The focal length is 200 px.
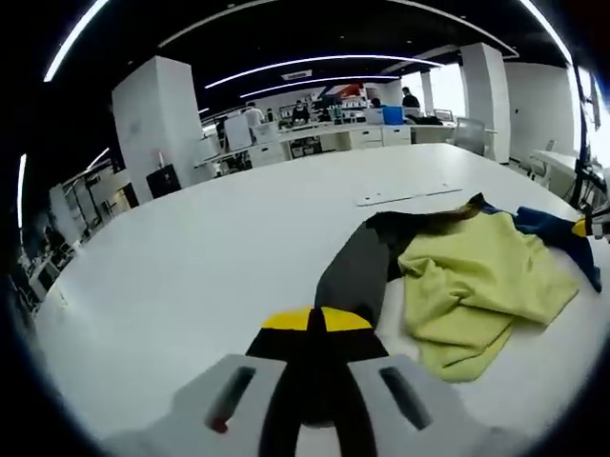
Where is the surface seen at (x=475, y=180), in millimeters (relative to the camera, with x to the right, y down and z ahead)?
(488, -136, 457)

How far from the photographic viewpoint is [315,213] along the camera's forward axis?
16.94 inches

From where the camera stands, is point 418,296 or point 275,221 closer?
point 418,296

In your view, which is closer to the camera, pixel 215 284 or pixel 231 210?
pixel 215 284

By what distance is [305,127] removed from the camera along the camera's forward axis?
4.15 metres

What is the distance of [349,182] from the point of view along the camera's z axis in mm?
562

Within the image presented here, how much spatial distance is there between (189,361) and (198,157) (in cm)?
232.9

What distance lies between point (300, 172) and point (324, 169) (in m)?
0.09

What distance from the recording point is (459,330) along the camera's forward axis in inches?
5.71

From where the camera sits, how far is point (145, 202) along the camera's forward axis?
72.17 inches

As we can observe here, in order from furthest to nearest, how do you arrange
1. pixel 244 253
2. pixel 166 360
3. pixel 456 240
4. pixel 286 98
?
pixel 286 98 → pixel 244 253 → pixel 456 240 → pixel 166 360

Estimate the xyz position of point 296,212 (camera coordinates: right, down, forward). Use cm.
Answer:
(-3.8, -2.8, 45.0)

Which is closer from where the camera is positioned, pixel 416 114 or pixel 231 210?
pixel 231 210

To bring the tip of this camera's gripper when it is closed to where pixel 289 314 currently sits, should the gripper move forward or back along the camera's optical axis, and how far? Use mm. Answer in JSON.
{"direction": "back", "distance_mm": 21}

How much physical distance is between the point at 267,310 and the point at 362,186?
0.41 m

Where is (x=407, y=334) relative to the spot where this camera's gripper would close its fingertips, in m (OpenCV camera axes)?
(0.098, 0.061, 0.044)

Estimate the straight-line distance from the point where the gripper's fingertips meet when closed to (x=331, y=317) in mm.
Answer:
26

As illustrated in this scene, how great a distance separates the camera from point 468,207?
31.5cm

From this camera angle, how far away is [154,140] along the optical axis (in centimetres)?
156.5

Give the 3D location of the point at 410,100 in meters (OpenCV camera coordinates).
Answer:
(2.140, -2.783, 3.489)

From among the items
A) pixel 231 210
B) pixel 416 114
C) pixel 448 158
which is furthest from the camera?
pixel 416 114

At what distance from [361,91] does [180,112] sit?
550.6 centimetres

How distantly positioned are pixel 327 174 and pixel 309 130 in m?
2.26

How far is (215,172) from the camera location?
2.52 metres

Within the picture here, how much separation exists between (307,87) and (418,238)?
6543mm

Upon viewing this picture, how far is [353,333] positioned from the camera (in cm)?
8.4

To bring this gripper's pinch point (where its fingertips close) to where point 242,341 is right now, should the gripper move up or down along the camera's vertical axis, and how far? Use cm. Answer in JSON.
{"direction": "down", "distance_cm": 8.3}
